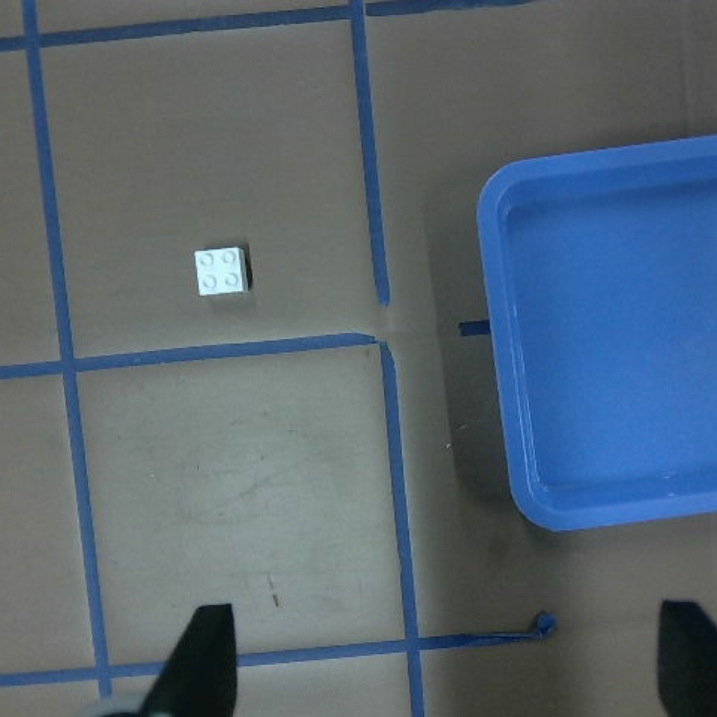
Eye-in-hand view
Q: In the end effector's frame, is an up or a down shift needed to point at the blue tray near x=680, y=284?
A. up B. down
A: A. up
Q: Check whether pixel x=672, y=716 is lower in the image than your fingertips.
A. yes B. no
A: A. yes
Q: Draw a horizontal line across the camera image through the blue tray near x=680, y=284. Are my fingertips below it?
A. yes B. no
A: A. yes
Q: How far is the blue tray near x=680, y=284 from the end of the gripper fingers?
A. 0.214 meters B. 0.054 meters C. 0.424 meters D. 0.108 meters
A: C. 0.424 meters
